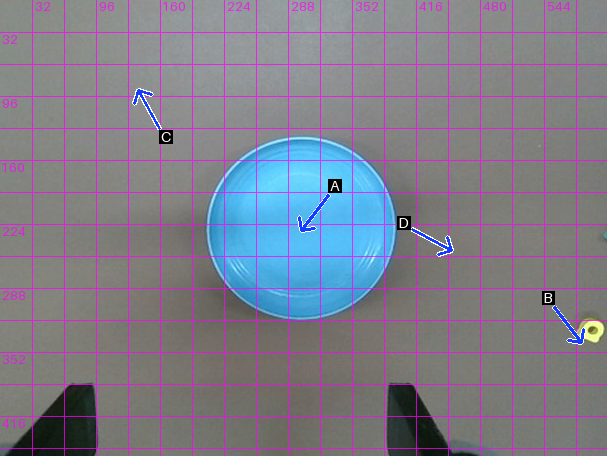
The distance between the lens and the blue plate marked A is 53.8 centimeters.
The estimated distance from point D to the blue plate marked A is 16.8 centimeters.
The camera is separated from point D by 56.0 centimeters.
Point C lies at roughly 49.8 centimeters from the camera.
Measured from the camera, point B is 59.5 centimeters away.
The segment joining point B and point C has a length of 57.1 centimeters.
